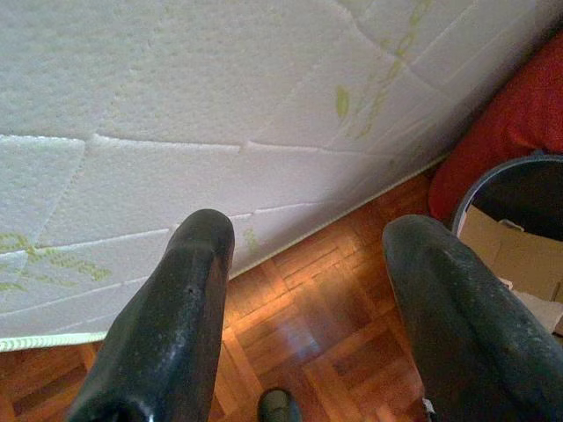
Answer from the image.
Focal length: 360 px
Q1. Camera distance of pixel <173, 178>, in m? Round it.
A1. 0.22

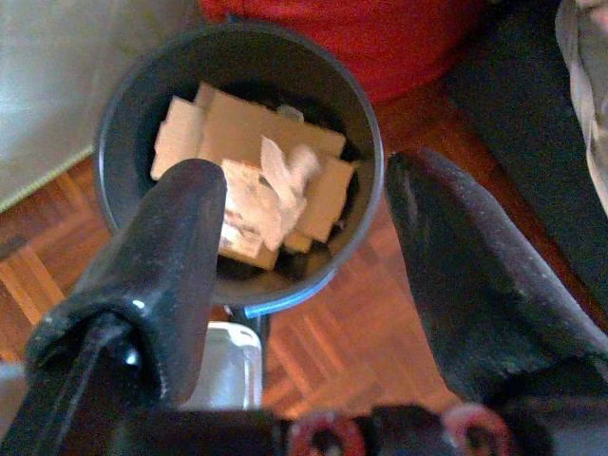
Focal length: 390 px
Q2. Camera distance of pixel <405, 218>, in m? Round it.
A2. 0.09

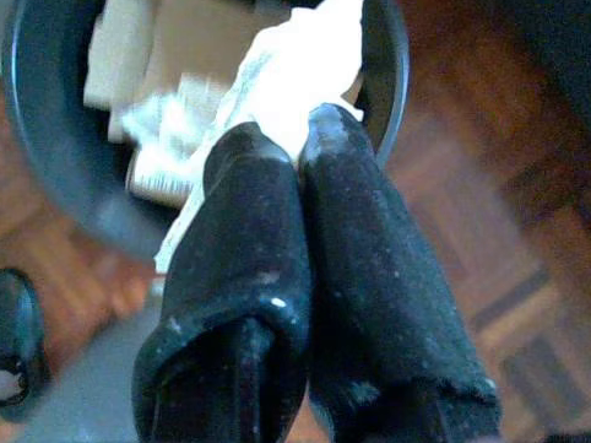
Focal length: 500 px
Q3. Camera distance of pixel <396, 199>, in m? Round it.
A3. 0.07

